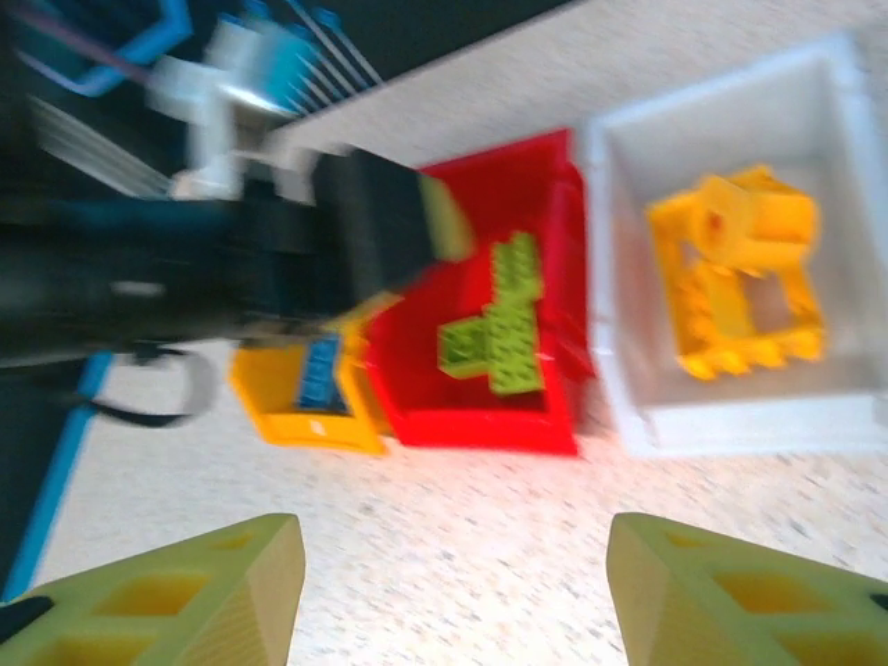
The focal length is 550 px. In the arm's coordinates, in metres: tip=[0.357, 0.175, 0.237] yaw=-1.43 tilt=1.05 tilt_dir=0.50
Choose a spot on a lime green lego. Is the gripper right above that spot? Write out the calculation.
Lime green lego: at (461, 339)
Where the gripper would land: (697, 593)
Error right in the picture ≈ -0.110 m
Error up in the picture ≈ 0.156 m
Picture right, in the arm's axes = (cos(yaw), sin(yaw)) = (cos(-1.43), sin(-1.43)) = (0.140, -0.990)
Picture up, in the arm's axes = (-sin(yaw), cos(yaw)) = (0.990, 0.140)
Move = error right * picture right + error up * picture up = -0.110 * (0.140, -0.990) + 0.156 * (0.990, 0.140) = (0.139, 0.131) m
Goal = tip + move = (0.357, 0.175) + (0.139, 0.131) = (0.496, 0.306) m
Distance to move = sqrt(0.139^2 + 0.131^2) = 0.191 m
Lined up (within 0.02 m)? 0.191 >= 0.02, so no
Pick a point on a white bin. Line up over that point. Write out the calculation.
White bin: at (794, 111)
Where the gripper would land: (697, 593)
Error right in the picture ≈ 0.101 m
Error up in the picture ≈ 0.215 m
Picture right, in the arm's axes = (cos(yaw), sin(yaw)) = (cos(-1.43), sin(-1.43)) = (0.140, -0.990)
Picture up, in the arm's axes = (-sin(yaw), cos(yaw)) = (0.990, 0.140)
Move = error right * picture right + error up * picture up = 0.101 * (0.140, -0.990) + 0.215 * (0.990, 0.140) = (0.227, -0.070) m
Goal = tip + move = (0.357, 0.175) + (0.227, -0.070) = (0.584, 0.105) m
Distance to move = sqrt(0.227^2 + (-0.070)^2) = 0.238 m
Lined up already (within 0.02 m)? 0.238 >= 0.02, so no
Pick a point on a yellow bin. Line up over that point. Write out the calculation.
Yellow bin: at (267, 375)
Where the gripper would land: (697, 593)
Error right in the picture ≈ -0.265 m
Error up in the picture ≈ 0.157 m
Picture right, in the arm's axes = (cos(yaw), sin(yaw)) = (cos(-1.43), sin(-1.43)) = (0.140, -0.990)
Picture up, in the arm's axes = (-sin(yaw), cos(yaw)) = (0.990, 0.140)
Move = error right * picture right + error up * picture up = -0.265 * (0.140, -0.990) + 0.157 * (0.990, 0.140) = (0.118, 0.284) m
Goal = tip + move = (0.357, 0.175) + (0.118, 0.284) = (0.475, 0.459) m
Distance to move = sqrt(0.118^2 + 0.284^2) = 0.308 m
Lined up already (within 0.02 m)? 0.308 >= 0.02, so no
